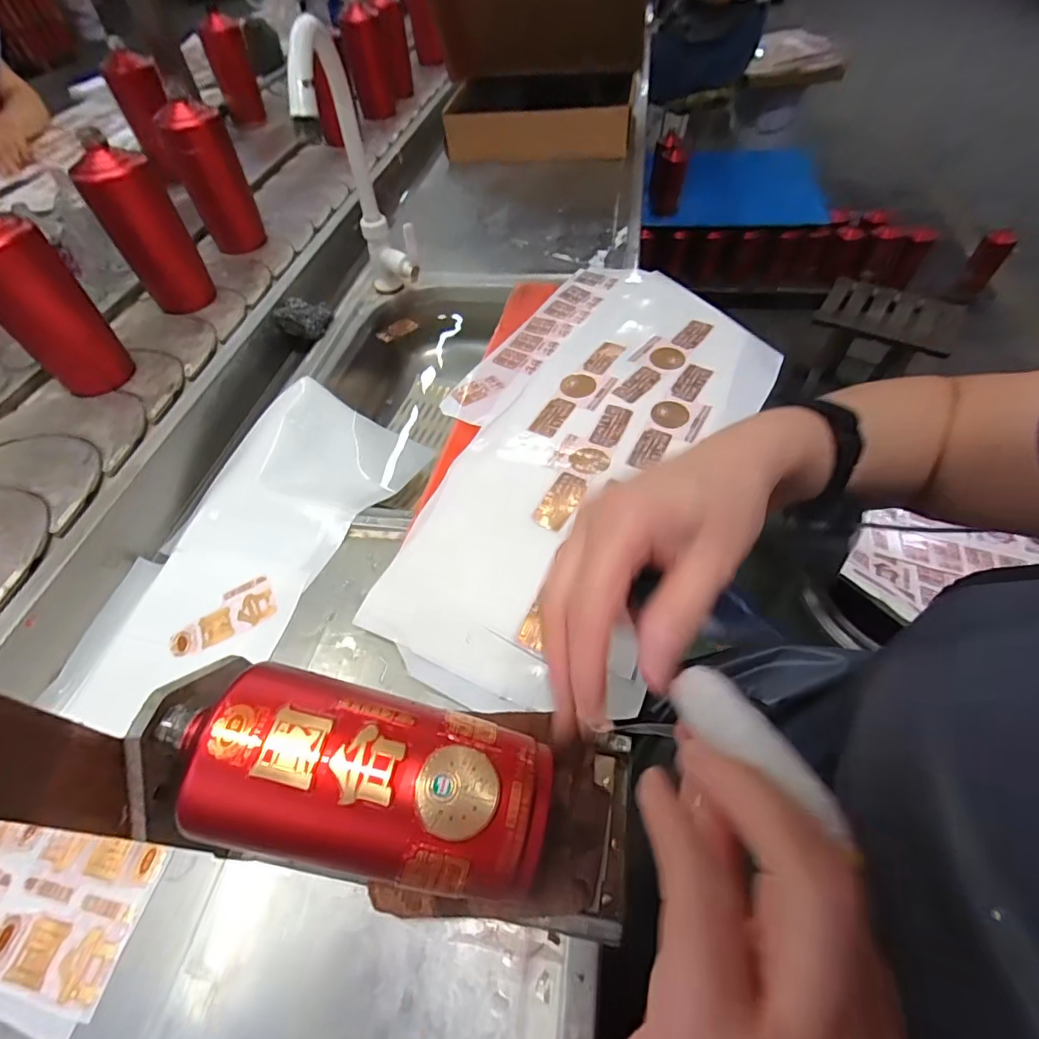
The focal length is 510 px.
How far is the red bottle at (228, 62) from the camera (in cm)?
108.5
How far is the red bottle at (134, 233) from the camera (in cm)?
64.0
